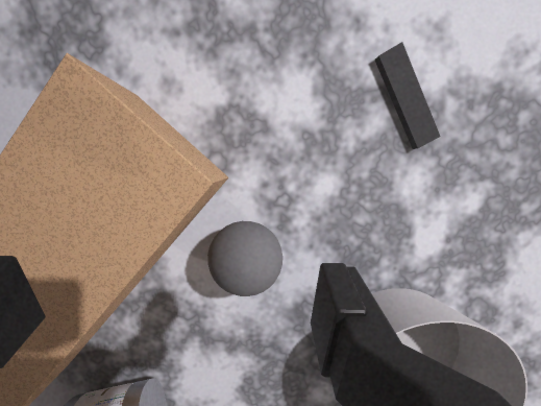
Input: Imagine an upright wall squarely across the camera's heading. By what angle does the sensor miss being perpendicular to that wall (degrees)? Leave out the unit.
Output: 7
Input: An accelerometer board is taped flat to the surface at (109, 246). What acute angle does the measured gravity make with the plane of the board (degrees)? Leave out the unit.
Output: 90
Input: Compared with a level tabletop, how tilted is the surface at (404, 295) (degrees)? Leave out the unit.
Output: 85
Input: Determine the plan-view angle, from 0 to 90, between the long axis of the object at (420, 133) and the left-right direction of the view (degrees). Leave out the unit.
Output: 61
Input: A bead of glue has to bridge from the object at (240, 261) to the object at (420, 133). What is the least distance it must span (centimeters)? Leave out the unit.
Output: 12
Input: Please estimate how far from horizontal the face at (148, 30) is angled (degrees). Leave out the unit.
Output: 0
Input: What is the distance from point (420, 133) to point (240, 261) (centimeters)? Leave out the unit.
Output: 16
